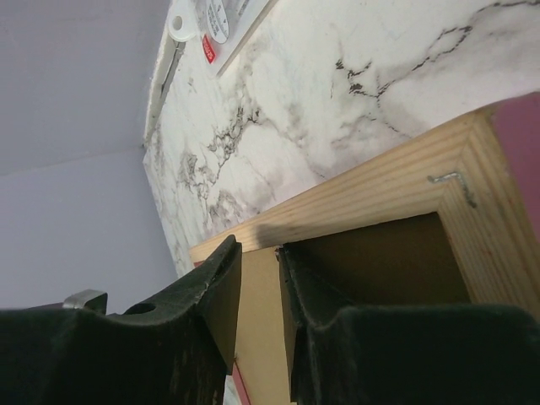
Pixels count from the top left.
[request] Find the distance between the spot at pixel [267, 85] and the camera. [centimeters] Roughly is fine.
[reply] 15 centimeters.
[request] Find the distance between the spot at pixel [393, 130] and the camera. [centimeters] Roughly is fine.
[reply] 9 centimeters.
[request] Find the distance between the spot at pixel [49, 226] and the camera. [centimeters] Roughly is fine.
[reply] 66 centimeters.
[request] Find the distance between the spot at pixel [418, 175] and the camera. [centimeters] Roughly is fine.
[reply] 7 centimeters.
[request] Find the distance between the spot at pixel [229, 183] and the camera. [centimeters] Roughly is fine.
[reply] 23 centimeters.
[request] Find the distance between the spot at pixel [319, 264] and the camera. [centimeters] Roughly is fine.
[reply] 13 centimeters.
